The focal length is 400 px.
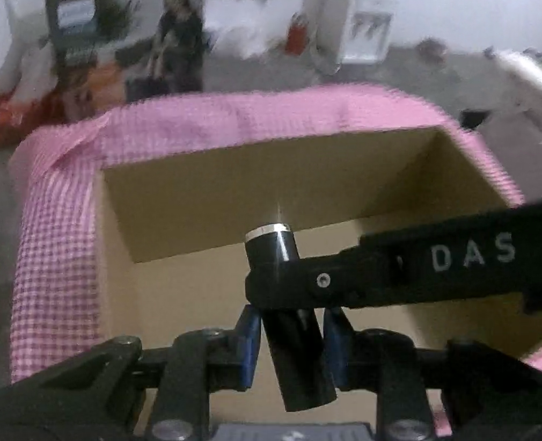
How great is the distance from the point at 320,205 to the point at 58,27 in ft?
3.08

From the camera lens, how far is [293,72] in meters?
1.61

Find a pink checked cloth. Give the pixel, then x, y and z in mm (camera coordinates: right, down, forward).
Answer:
(58, 230), at (-218, 10, 370)

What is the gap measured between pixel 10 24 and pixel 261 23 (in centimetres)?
118.4

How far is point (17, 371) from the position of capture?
0.27 metres

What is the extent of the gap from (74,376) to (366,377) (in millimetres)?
73

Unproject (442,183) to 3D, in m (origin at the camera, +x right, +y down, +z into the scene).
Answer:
(0.160, -0.034, 0.350)

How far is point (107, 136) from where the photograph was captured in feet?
1.46

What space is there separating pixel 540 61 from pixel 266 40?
1.35 m

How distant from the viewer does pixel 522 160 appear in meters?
0.70

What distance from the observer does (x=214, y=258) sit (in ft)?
1.21

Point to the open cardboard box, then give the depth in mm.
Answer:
[262,181], 338 mm

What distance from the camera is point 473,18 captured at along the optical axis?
195.1cm

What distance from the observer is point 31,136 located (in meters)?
0.44

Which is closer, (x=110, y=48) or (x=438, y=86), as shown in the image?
(x=110, y=48)

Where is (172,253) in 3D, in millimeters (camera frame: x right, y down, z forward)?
(-91, 30, 361)

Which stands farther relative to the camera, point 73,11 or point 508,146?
point 73,11

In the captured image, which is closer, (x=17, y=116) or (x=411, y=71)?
(x=17, y=116)

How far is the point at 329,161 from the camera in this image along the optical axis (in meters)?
0.35

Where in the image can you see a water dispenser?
(364, 15)

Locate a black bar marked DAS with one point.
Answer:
(476,267)
